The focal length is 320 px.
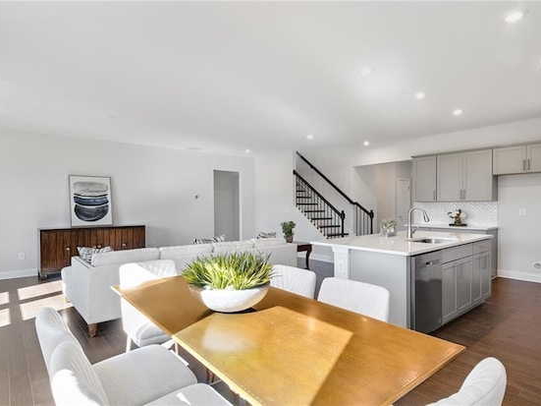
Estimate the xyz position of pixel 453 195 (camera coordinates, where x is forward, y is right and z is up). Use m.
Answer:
(6.04, 3.40, 0.15)

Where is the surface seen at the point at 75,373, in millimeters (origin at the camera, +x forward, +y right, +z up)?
(961, -603, -524)

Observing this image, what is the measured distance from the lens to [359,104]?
4366 millimetres

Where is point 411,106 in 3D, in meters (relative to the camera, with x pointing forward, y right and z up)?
(4.48, 1.96, 1.34)

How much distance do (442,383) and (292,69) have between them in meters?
3.01

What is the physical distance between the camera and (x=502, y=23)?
8.11ft

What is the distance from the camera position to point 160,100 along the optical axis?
4.11 m

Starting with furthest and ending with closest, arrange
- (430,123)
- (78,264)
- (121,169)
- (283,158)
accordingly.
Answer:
(283,158)
(121,169)
(430,123)
(78,264)

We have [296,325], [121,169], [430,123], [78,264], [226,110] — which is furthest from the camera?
[121,169]

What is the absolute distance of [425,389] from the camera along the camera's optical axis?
2.34 meters

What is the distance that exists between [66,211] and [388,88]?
6.10 meters

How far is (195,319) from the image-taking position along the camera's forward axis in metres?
1.47

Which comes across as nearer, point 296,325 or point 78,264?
point 296,325

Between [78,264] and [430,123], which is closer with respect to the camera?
[78,264]

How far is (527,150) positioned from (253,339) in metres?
5.90

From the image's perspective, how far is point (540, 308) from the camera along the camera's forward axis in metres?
4.12

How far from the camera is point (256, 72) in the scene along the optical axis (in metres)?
3.27

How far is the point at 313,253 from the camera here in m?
7.75

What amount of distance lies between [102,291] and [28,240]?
148 inches

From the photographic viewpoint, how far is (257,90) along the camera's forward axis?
3805 mm

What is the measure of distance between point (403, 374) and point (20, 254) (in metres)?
6.86

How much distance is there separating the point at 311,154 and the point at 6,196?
6.79 metres

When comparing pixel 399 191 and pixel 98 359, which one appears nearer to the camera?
pixel 98 359
